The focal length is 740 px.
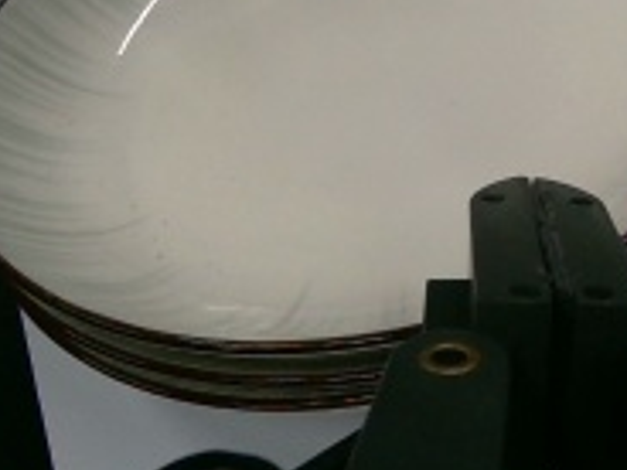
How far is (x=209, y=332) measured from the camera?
15.7cm

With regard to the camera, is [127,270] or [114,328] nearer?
[114,328]

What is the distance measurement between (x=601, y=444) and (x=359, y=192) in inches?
4.59

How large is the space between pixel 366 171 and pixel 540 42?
0.199 feet

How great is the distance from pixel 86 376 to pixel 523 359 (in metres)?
0.130

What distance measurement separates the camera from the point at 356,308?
156 mm

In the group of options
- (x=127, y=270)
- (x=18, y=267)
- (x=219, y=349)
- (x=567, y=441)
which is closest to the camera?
(x=567, y=441)

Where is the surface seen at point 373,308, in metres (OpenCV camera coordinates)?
(0.013, 0.015, 0.155)

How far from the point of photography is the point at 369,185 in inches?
7.25

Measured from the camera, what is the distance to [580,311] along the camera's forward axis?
7.1 centimetres

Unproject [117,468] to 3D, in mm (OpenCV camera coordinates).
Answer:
(-39, 48, 165)

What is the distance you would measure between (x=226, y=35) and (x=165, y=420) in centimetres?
11.4

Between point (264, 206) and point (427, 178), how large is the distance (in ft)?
0.133

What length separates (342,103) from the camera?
20.4 cm

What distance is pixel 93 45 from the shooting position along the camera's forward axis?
0.213 m

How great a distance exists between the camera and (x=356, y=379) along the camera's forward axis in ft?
0.354

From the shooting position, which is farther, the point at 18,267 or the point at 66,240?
the point at 66,240

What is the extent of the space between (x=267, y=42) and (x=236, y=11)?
0.015 meters

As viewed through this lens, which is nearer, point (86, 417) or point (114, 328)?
point (114, 328)

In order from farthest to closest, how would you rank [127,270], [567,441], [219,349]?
1. [127,270]
2. [219,349]
3. [567,441]

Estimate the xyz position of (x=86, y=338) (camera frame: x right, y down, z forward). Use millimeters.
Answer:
(-36, 17, 130)

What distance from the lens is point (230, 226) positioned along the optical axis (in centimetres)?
18.4

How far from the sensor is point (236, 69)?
0.717ft
